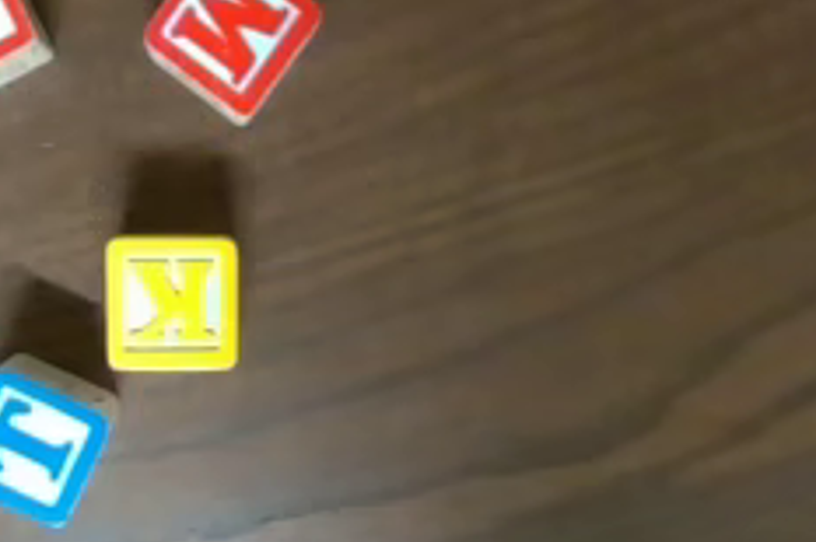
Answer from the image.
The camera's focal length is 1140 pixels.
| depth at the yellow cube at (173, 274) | 26 cm |
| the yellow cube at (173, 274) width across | 3 cm |
